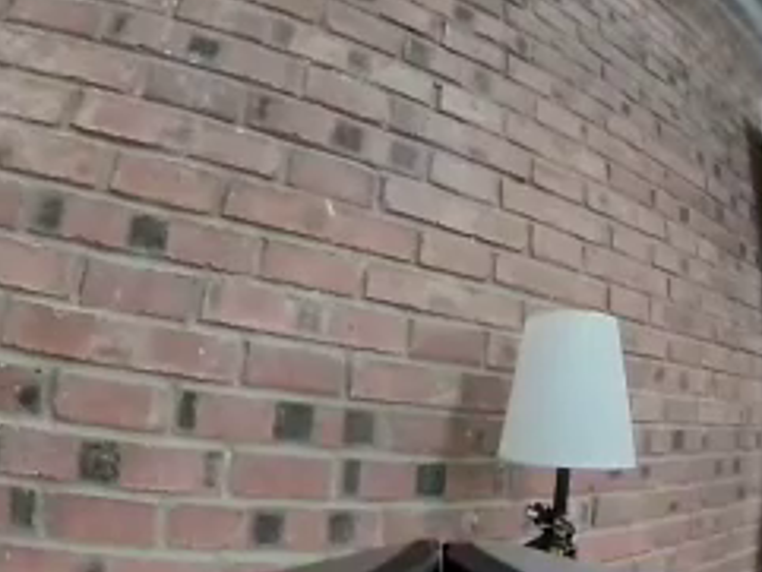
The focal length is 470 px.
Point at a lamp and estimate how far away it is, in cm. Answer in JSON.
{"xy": [567, 402], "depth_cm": 48.7}
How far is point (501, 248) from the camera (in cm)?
66.8
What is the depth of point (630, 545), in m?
0.740
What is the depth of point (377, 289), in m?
0.567
